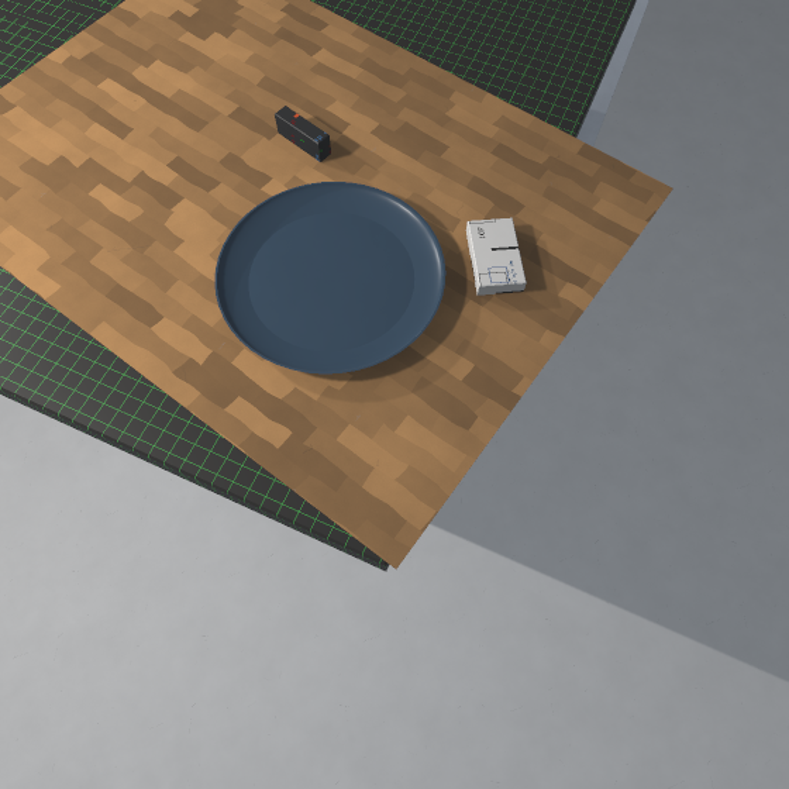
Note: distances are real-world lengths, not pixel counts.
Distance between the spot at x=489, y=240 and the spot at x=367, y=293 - 12 centimetres
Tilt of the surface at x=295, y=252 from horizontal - 0 deg
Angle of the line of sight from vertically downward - 24 deg
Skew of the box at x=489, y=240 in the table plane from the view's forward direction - 6 deg
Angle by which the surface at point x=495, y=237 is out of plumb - 90 deg
